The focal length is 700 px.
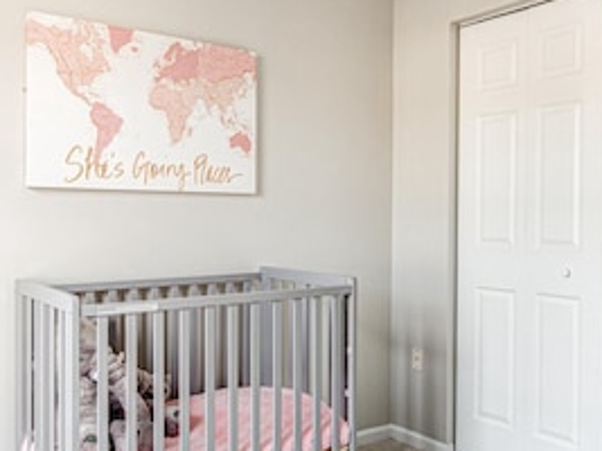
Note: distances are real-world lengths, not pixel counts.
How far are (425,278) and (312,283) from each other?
2.46ft

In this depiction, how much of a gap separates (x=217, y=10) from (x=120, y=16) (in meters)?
0.42

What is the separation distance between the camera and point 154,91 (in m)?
2.65

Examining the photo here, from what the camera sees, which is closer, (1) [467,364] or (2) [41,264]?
(2) [41,264]

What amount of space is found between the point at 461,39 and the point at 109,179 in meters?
1.69

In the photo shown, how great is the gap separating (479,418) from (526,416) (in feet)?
0.86

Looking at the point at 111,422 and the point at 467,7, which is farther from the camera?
the point at 467,7

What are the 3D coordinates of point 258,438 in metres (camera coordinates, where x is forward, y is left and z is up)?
(2.28, 0.13, -0.69)

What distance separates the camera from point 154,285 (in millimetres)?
2660

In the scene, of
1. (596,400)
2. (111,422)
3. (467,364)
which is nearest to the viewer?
(111,422)

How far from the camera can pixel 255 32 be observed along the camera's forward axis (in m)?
2.97

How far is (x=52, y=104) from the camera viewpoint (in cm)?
243

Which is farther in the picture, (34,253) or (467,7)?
(467,7)

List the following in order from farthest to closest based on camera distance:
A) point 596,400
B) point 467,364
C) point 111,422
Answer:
point 467,364 → point 596,400 → point 111,422

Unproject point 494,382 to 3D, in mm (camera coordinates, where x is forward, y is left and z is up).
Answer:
(3007, -850, -682)

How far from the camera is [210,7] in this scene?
2836 mm

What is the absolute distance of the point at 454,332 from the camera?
3.18 m

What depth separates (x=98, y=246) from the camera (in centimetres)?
258

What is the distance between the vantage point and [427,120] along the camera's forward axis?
10.7ft

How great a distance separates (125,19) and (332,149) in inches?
42.6

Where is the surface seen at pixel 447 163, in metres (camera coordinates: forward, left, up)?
(3.17, -0.68, 0.29)

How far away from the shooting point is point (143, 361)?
8.79ft

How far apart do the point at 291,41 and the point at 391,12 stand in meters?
0.65
